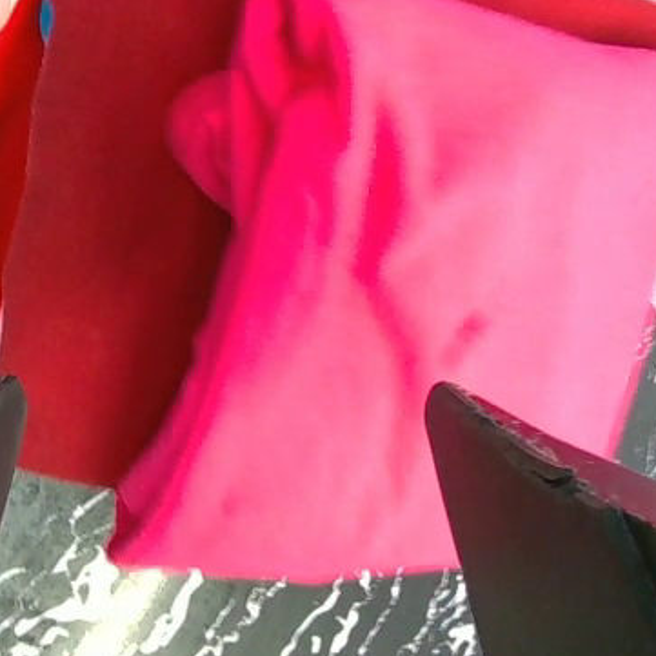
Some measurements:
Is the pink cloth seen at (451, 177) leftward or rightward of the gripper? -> Right
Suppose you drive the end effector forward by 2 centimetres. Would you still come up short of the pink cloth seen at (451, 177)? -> Yes
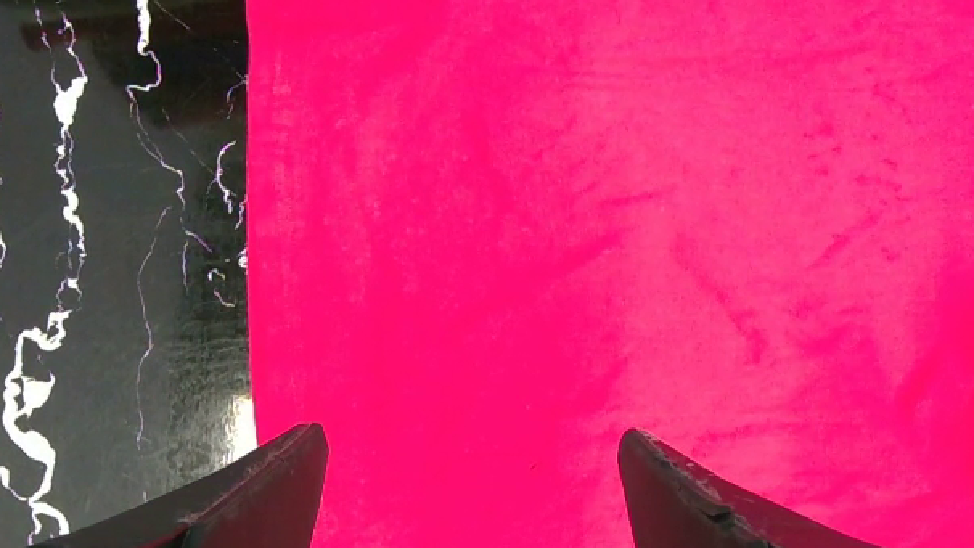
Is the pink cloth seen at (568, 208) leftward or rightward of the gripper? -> Right
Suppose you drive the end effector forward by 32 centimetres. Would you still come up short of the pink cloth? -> No
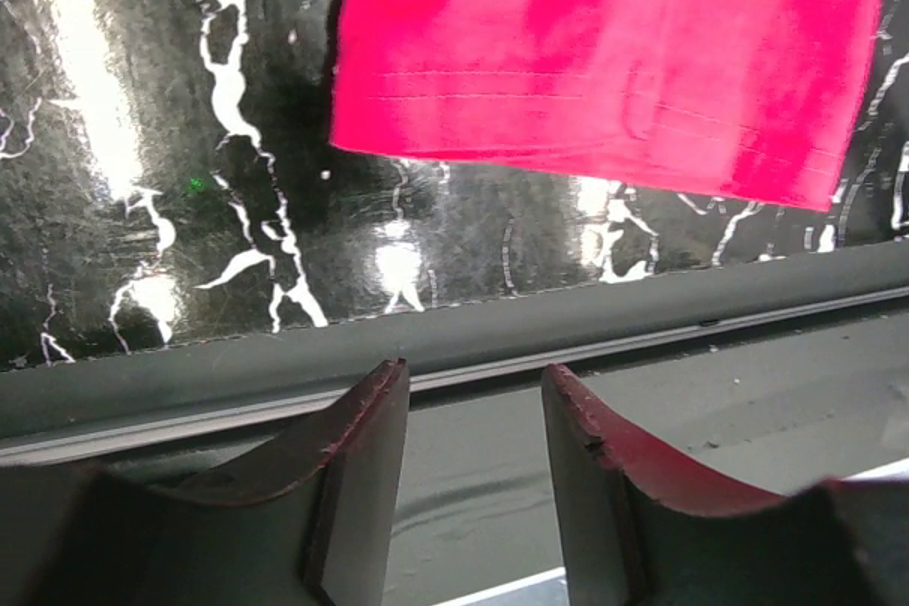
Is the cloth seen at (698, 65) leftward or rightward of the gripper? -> Right
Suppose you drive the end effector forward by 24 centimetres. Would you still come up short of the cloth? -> No
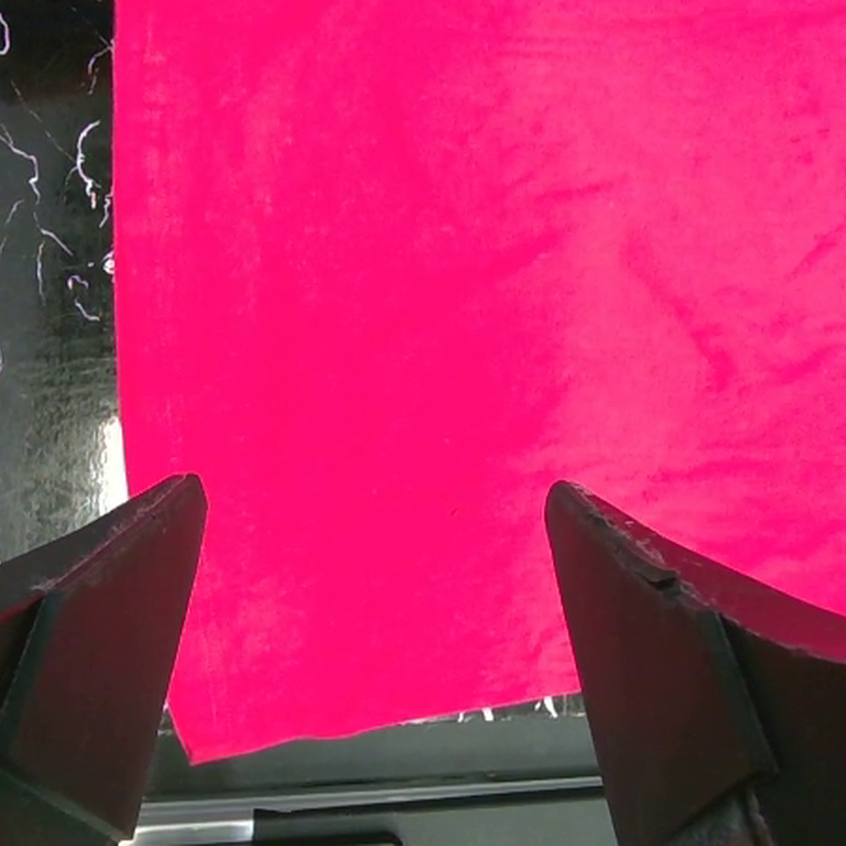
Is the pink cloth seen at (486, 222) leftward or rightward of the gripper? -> Right
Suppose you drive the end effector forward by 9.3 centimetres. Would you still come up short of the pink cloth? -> Yes
